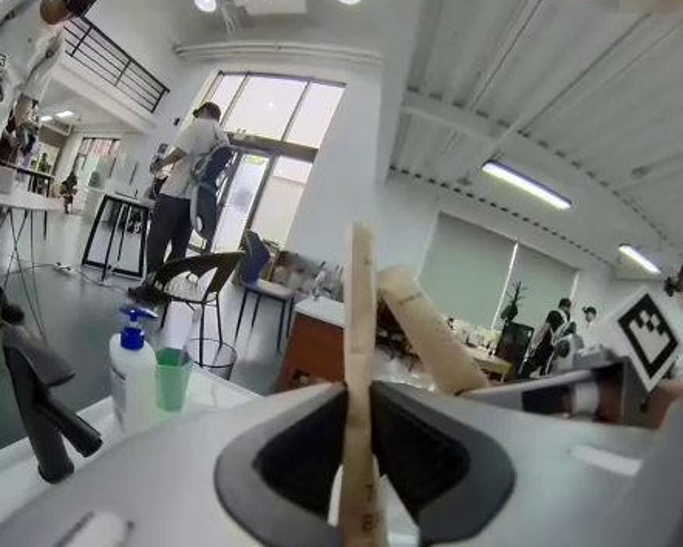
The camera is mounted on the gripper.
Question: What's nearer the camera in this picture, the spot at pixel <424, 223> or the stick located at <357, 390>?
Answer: Pretty sure it's the stick located at <357, 390>.

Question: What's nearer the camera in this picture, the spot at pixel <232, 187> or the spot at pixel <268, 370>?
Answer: Pretty sure it's the spot at pixel <268, 370>.

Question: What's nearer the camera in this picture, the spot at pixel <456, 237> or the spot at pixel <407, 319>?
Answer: Pretty sure it's the spot at pixel <407, 319>.

